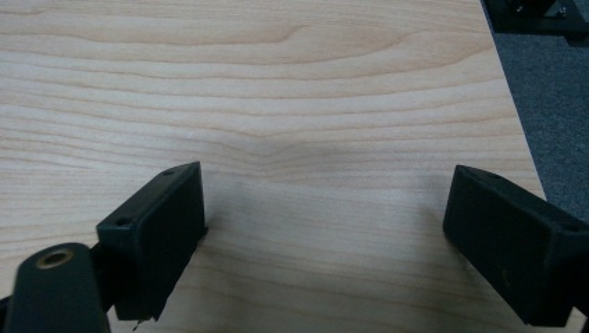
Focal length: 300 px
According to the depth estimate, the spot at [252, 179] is 109 mm from the camera.
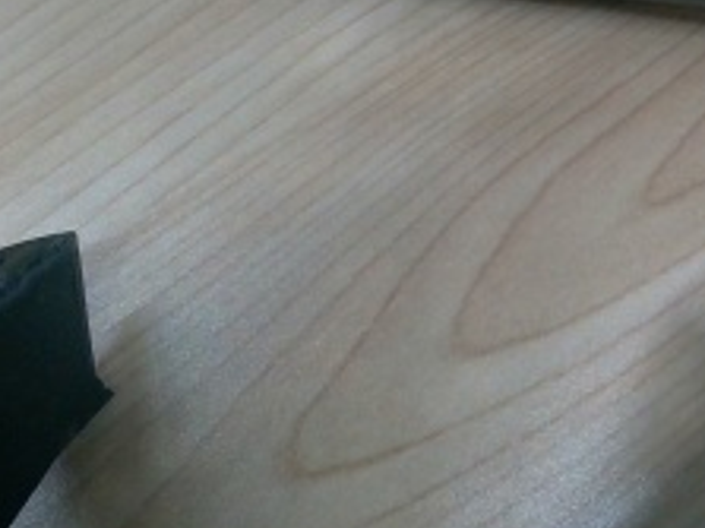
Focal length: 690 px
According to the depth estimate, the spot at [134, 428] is 96 mm from the camera.
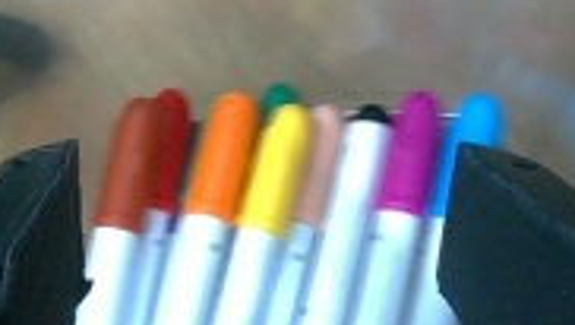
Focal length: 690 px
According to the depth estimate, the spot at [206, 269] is 217 mm from the camera.
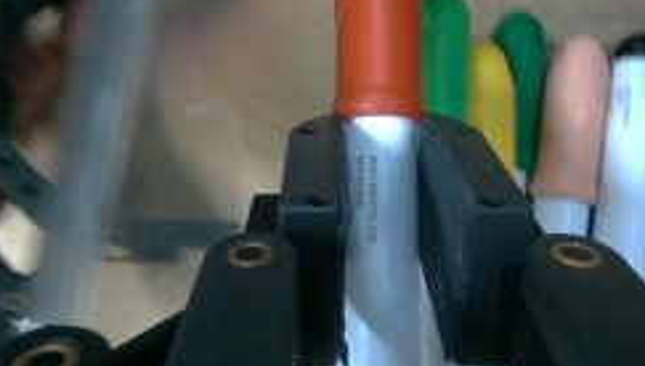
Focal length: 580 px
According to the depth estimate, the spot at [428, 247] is 97 mm from the camera.
